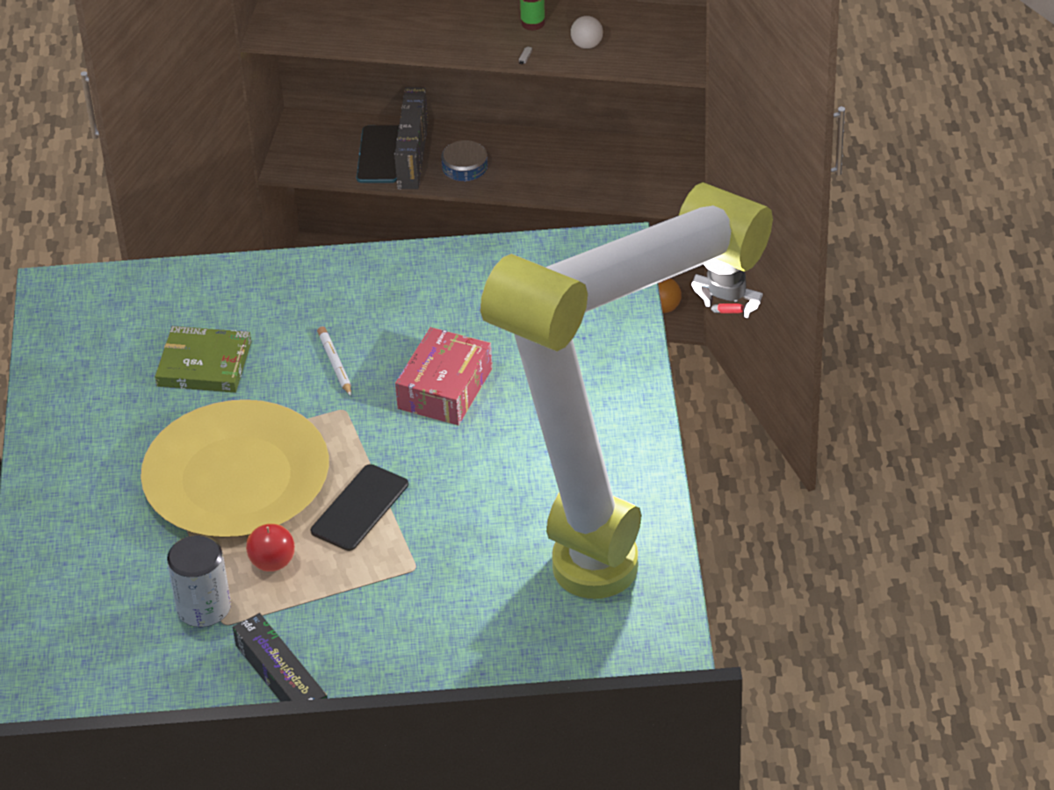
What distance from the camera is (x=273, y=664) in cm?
380.9

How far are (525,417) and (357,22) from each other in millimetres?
1314

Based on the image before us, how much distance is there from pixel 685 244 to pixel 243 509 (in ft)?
2.575

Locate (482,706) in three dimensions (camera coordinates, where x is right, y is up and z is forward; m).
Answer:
(-0.054, -0.380, 3.546)

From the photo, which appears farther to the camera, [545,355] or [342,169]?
[342,169]

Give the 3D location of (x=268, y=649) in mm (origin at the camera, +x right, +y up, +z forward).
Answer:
(-341, -335, 3827)

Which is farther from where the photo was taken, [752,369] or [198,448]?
[752,369]

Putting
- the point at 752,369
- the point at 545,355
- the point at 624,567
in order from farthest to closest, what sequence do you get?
1. the point at 752,369
2. the point at 624,567
3. the point at 545,355

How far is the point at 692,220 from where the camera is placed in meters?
3.722

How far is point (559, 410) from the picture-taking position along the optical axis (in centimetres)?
360.5

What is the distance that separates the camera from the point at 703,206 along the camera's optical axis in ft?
12.429

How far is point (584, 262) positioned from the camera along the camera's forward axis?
11.570 feet

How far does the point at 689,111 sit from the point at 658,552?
1.619 meters

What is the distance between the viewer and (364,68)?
5469mm

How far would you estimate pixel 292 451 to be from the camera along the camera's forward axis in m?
4.124

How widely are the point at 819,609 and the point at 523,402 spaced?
1.066 m

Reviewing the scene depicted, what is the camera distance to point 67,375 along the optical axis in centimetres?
426.4
